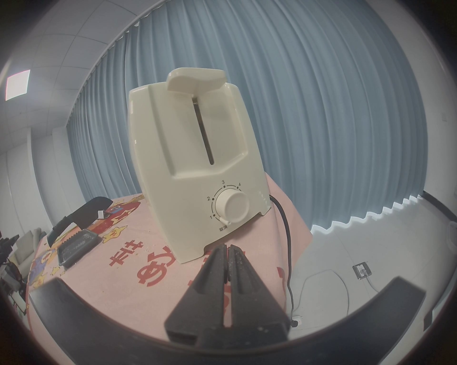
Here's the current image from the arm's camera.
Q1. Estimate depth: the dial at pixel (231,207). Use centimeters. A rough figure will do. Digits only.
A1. 10

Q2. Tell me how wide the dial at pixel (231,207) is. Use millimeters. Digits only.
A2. 31

